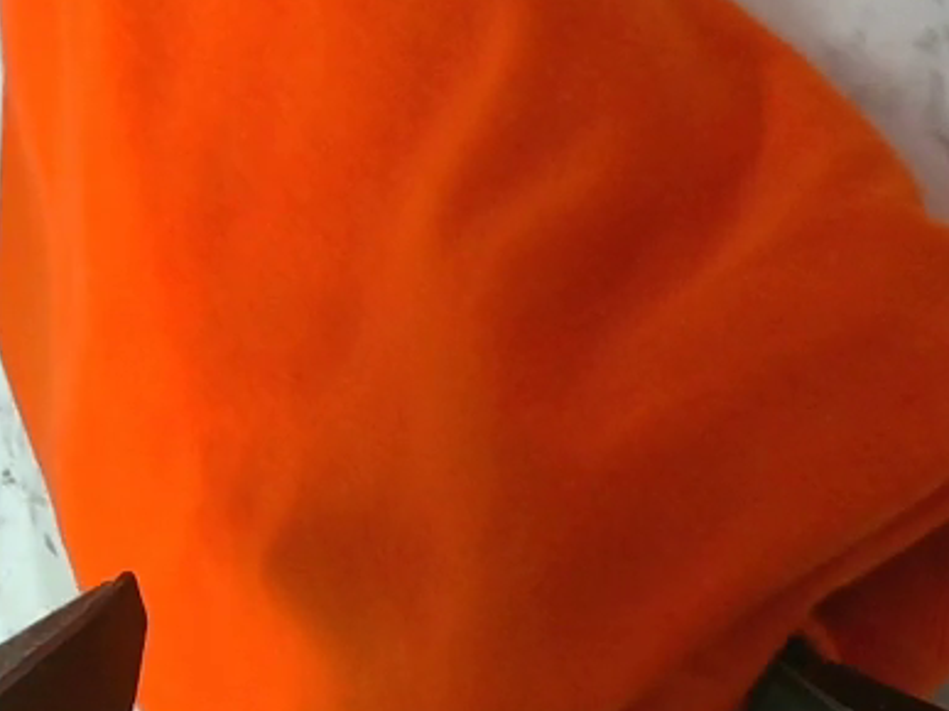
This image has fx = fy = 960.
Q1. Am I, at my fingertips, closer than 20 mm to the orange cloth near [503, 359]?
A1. No.

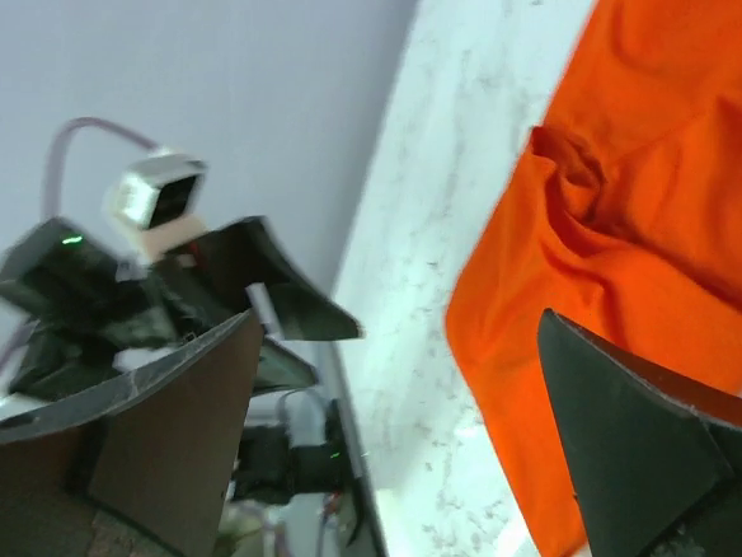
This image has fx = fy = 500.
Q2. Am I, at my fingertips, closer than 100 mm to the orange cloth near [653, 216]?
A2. No.

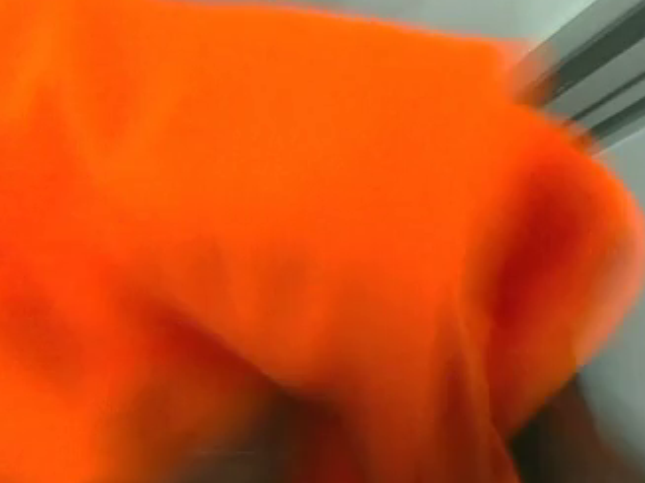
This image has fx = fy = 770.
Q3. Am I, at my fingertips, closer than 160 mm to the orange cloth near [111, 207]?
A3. Yes.

